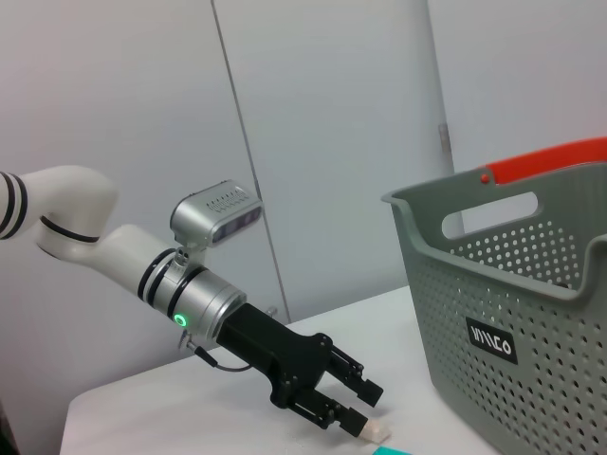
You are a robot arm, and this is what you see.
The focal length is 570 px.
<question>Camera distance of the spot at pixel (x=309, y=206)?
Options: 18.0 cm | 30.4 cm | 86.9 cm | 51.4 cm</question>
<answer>86.9 cm</answer>
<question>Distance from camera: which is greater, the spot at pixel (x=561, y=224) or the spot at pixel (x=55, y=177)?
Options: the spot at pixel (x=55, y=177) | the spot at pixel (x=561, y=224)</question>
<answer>the spot at pixel (x=561, y=224)</answer>
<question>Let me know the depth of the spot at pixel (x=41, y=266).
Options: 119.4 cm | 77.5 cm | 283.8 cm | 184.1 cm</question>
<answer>77.5 cm</answer>
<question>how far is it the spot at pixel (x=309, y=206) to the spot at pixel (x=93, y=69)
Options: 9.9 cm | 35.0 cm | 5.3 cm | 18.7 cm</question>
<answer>35.0 cm</answer>
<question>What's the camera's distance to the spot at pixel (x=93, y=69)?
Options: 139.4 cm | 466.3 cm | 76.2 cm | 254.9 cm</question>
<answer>76.2 cm</answer>
